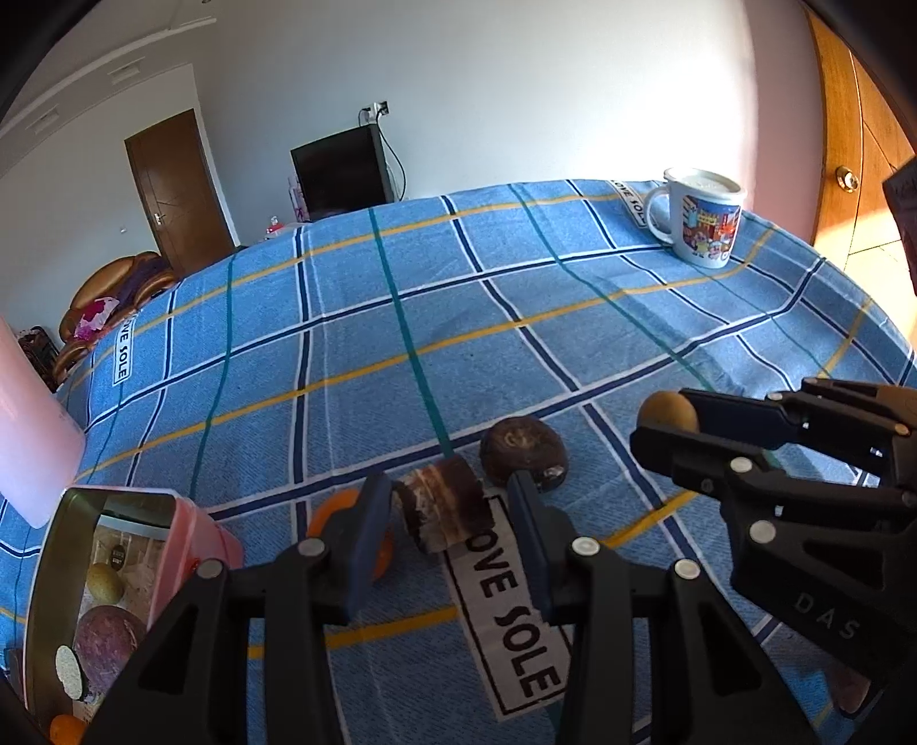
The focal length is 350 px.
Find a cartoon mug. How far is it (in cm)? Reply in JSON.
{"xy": [702, 215], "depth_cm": 24.9}
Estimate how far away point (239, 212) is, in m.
2.95
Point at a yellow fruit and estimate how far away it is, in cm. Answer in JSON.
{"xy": [668, 410], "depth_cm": 11.3}
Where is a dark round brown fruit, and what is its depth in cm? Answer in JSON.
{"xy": [525, 450], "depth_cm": 13.8}
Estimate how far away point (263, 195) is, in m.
2.39
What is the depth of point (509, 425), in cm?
14.8
